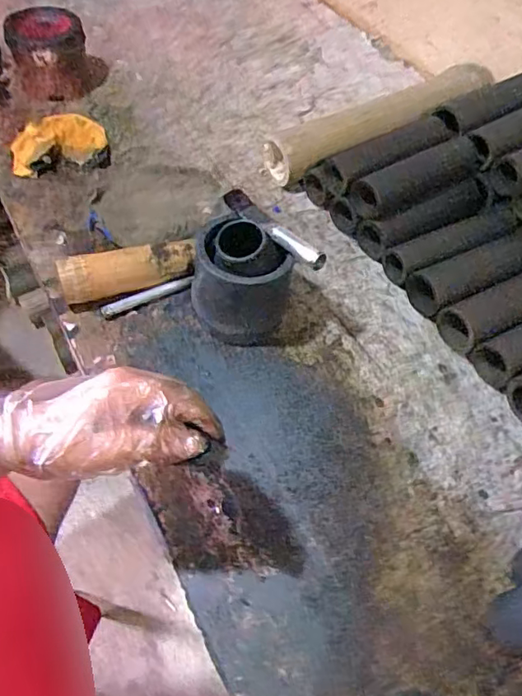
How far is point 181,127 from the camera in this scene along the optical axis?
32.81 inches

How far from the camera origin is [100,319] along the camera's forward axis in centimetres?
59.4

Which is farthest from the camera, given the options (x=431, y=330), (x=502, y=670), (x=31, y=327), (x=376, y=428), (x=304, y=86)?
(x=31, y=327)

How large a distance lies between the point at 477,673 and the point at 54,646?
38.0 centimetres

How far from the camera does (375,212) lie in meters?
0.681

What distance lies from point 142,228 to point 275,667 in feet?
1.655

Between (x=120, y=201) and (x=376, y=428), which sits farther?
(x=120, y=201)

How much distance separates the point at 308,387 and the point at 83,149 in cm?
47.0

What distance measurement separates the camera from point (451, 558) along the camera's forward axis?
49.1cm

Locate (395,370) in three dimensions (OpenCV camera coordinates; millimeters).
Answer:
(149, 25, 603)

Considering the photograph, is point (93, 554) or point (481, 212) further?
point (93, 554)

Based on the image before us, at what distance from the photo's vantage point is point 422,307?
0.649m

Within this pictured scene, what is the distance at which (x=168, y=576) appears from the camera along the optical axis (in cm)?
95.7

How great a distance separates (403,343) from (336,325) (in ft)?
0.264

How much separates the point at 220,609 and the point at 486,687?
0.220 m

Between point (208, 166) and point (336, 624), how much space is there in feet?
1.987

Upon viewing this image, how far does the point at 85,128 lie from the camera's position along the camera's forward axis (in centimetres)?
77.0

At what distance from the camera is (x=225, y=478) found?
1.689 feet

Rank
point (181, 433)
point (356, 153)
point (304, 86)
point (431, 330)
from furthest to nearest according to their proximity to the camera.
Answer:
point (304, 86) → point (356, 153) → point (431, 330) → point (181, 433)

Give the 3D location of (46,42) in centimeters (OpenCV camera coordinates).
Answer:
(-31.0, -44.1, 78.3)

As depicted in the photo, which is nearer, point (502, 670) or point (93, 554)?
point (502, 670)

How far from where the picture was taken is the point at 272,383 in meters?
0.582

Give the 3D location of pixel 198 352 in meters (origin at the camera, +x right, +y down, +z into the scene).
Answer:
(-0.069, 0.005, 0.597)
